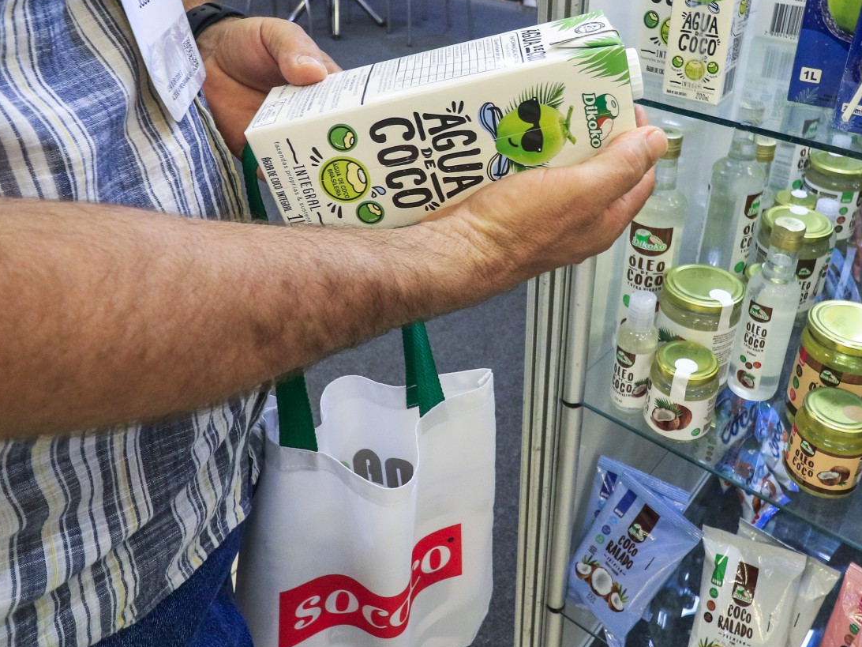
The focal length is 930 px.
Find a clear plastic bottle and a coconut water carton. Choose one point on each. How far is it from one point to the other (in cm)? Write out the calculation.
Clear plastic bottle: at (655, 228), depth ≈ 68.4 cm
Coconut water carton: at (442, 122), depth ≈ 47.7 cm
Gap across the image ≈ 15.0 cm
Depth gap = 68.4 - 47.7 = 20.7 cm
Total distance = √(gap across the image² + depth gap²) = √(15.0² + 20.7²) = 25.6 cm
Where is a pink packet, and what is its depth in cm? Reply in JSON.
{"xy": [852, 618], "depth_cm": 75.8}
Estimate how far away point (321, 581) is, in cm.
58.7
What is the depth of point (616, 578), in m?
0.857
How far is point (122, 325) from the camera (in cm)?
34.8
